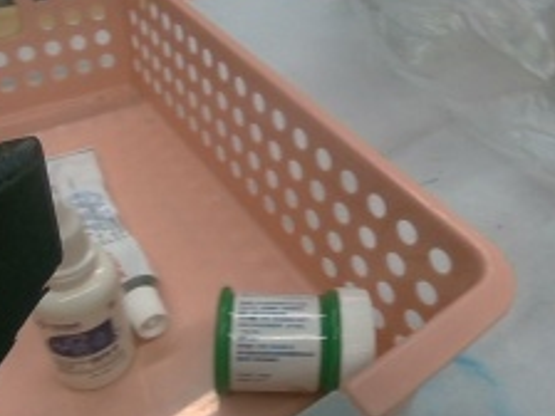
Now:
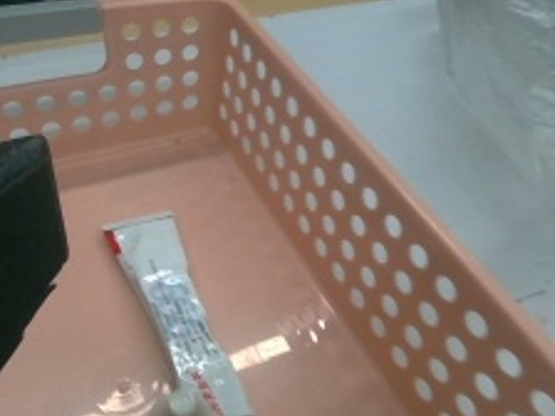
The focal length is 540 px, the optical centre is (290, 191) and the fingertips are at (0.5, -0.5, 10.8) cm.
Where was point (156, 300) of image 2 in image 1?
[71, 205]
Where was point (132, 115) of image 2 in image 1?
[54, 74]
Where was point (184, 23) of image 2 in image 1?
out of view
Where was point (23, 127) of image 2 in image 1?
out of view
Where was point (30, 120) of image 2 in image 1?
out of view
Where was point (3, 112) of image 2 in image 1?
out of view
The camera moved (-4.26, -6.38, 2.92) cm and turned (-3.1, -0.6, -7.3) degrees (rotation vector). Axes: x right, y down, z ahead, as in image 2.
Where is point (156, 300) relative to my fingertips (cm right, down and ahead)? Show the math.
Match in image 1: (71, 205)
Lens distortion: small
With the camera's turn undone = (71, 205) rotated by (3.1, 0.6, 7.3) degrees = (79, 148)
Parallax in y = 148 - 300 = -152 px
Pixels from centre = 148 - 191 = -43 px
Depth = (focal length * move down - pixels from centre * move ahead) / parallax = (540 * (-6.38) - (-43) * 2.92) / (-152) = (-3445.2 - (-125.56)) / (-152) = -3319.64 / (-152) = 21.8 cm
Right of the camera = (x - centre x) * depth / focal length = (156 - 290) * 21.8 / 540 = -5.4 cm
Down from the camera = (y - centre y) * depth / focal length = (300 - 191) * 21.8 / 540 = 4.4 cm
Offset = (right, down, depth) - fingertips = (-5.4, 4.4, 21.8) - (0.5, -0.5, 10.8) = (-5.9, 4.9, 11.0) cm
Is that point where the fingertips would close? no
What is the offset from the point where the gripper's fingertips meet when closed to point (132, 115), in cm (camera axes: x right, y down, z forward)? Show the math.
Match in image 1: (54, 74)
Lens distortion: small
With the camera's turn undone = (54, 74) rotated by (3.1, 0.6, 7.3) degrees = (76, 15)
Parallax in y = 15 - 115 = -100 px
Pixels from centre = 15 - 191 = -176 px
Depth = (focal length * move down - pixels from centre * move ahead) / parallax = (540 * (-6.38) - (-176) * 2.92) / (-100) = (-3445.2 - (-513.92)) / (-100) = -2931.28 / (-100) = 29.3 cm
Right of the camera = (x - centre x) * depth / focal length = (132 - 290) * 29.3 / 540 = -8.6 cm
Down from the camera = (y - centre y) * depth / focal length = (115 - 191) * 29.3 / 540 = -4.1 cm
Offset = (right, down, depth) - fingertips = (-8.6, -4.1, 29.3) - (0.5, -0.5, 10.8) = (-9.1, -3.6, 18.5) cm
Is that point where the fingertips would close? no
